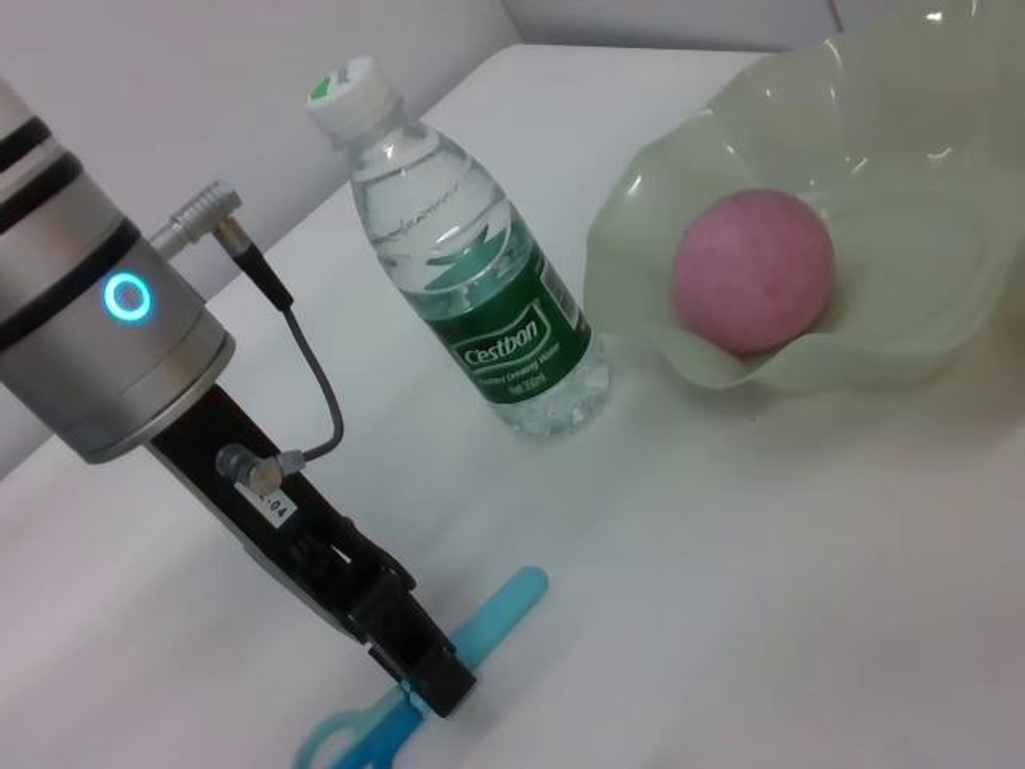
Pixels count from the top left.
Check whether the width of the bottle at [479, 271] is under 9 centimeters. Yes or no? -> yes
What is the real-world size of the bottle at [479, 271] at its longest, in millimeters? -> about 179 millimeters
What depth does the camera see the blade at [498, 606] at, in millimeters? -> about 378 millimeters
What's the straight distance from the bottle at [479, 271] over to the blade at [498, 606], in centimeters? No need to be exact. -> about 13 centimeters
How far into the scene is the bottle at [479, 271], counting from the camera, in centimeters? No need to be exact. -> about 38 centimeters
